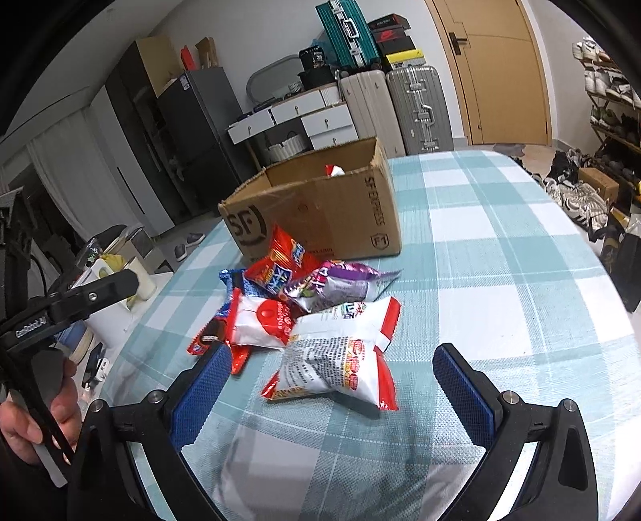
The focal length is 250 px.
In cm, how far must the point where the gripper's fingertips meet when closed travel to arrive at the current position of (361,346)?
2.1

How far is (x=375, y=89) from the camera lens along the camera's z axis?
1.220m

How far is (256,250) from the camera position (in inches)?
11.71

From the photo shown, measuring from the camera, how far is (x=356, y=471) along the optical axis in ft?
0.399

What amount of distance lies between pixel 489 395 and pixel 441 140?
1739 mm

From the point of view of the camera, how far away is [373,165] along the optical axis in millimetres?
200

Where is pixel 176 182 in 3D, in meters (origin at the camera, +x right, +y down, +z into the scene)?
(-1.670, -1.032, 2.118)

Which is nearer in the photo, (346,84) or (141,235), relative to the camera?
(346,84)

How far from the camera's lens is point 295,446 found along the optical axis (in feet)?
0.480

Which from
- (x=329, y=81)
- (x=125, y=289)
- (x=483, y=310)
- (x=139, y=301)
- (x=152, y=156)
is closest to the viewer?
(x=125, y=289)

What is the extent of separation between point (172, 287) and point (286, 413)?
0.379 metres

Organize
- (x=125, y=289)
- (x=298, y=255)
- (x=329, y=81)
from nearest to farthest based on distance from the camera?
1. (x=125, y=289)
2. (x=298, y=255)
3. (x=329, y=81)

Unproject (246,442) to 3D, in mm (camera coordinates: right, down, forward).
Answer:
(-68, 131, 156)

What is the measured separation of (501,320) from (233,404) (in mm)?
240

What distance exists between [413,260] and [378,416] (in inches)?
6.33

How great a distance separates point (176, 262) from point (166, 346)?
6.046 feet

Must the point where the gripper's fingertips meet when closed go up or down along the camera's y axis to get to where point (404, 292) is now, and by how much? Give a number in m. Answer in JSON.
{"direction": "up", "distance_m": 0.023}

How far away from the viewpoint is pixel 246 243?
0.962 ft

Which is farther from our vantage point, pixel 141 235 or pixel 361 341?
pixel 141 235

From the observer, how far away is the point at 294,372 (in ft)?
0.499

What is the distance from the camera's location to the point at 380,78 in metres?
1.164

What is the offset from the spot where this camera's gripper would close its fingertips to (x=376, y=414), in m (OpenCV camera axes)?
(0.029, 0.057, 0.020)

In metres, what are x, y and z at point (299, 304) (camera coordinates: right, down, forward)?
(-0.028, 0.023, 0.208)

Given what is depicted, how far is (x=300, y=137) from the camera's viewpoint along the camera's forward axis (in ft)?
5.582

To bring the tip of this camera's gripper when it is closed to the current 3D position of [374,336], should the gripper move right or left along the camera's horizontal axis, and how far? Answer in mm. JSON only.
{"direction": "right", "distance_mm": 25}

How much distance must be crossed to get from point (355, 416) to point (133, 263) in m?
0.769
